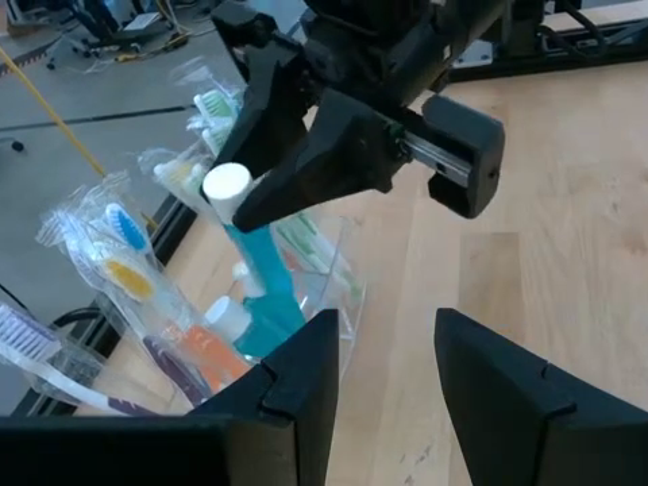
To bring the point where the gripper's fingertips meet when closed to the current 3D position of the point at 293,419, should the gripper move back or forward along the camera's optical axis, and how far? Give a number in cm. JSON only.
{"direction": "back", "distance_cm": 4.9}

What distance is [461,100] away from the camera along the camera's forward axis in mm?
540

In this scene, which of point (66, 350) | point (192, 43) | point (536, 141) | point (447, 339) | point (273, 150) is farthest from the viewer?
point (192, 43)

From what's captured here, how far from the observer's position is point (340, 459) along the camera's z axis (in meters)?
0.28

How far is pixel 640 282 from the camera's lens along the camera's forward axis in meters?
0.30

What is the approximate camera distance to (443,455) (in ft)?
0.86

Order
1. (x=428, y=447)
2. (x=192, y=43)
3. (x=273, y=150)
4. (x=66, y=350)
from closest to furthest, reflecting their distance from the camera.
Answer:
(x=66, y=350)
(x=273, y=150)
(x=428, y=447)
(x=192, y=43)

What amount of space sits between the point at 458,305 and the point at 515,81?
13.80 inches

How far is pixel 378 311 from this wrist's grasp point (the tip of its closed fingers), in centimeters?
24.7

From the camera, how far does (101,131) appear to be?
9.893 ft

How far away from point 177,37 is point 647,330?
4.47 metres

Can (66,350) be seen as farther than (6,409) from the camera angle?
No

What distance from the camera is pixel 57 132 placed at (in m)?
3.20

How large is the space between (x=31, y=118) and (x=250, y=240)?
4138mm

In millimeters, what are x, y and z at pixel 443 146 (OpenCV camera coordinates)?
(49, -39, 175)

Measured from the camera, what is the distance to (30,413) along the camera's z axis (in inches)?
13.48

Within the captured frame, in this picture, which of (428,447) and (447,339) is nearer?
(447,339)

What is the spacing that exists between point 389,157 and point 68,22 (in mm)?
5399

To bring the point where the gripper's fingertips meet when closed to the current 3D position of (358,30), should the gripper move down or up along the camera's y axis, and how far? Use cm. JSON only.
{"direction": "up", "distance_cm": 11.9}

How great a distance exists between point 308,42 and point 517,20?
43.1 centimetres

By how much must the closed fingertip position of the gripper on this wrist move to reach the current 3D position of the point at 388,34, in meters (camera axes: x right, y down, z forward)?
(0.014, -0.115, 0.089)

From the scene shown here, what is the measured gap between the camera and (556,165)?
413 millimetres

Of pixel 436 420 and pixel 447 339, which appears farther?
pixel 436 420

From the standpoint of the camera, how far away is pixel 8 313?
189 millimetres

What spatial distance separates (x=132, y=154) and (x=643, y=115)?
8.784 ft

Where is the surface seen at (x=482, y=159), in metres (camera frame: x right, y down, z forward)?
(0.060, -0.031, 0.163)

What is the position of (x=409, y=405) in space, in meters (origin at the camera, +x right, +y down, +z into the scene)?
(0.058, 0.110, 0.290)
